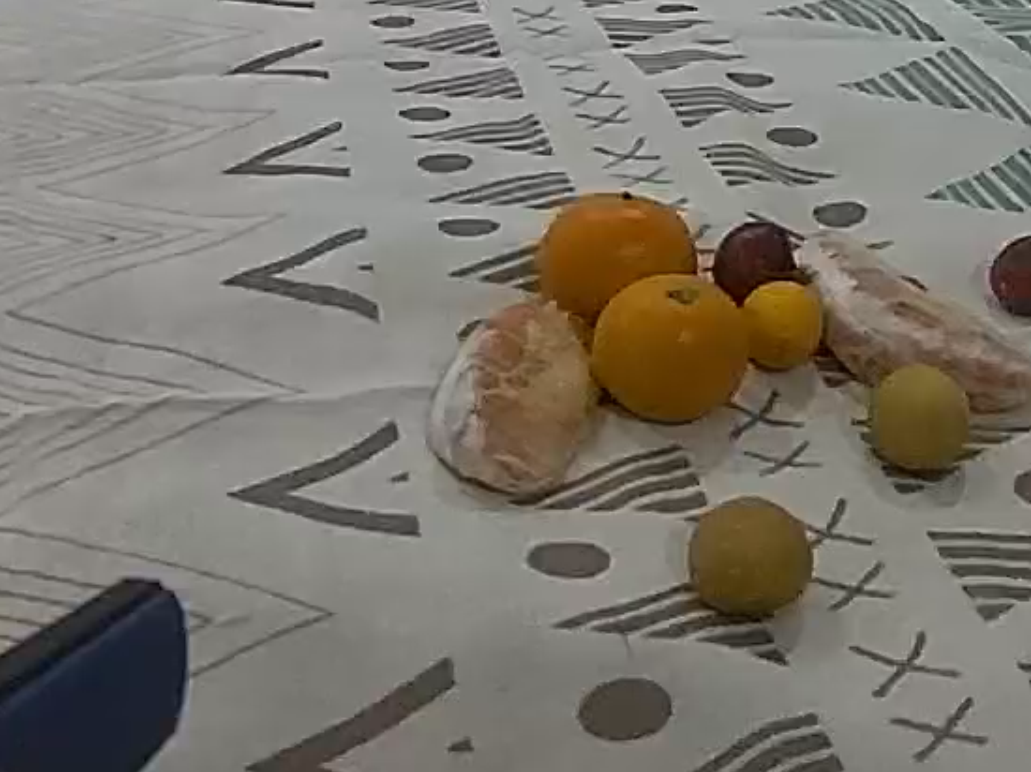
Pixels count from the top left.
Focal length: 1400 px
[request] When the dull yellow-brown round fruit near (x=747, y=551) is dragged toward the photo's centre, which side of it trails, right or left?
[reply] right
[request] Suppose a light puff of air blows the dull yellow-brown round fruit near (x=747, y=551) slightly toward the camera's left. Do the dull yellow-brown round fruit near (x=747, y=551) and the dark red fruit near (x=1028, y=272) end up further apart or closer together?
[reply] further apart
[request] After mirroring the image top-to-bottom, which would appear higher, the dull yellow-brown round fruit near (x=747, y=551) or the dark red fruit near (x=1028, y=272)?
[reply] the dull yellow-brown round fruit
